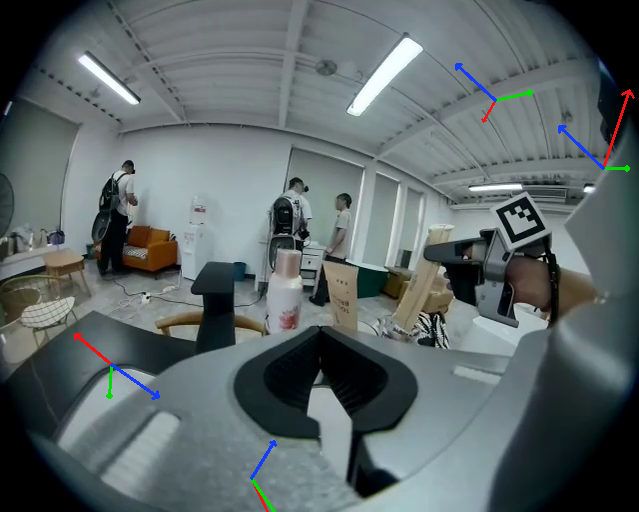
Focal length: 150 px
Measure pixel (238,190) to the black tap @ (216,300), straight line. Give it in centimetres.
279cm

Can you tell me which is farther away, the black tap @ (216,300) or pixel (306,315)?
Pixel (306,315)

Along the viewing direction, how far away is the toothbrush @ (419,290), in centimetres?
24cm

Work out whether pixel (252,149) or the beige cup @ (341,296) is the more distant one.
Pixel (252,149)

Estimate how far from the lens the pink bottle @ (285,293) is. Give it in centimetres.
17cm

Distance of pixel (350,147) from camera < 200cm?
Nope

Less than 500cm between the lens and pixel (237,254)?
Yep

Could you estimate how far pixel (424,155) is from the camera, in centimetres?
240cm

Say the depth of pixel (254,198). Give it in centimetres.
246cm

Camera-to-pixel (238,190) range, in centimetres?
235cm

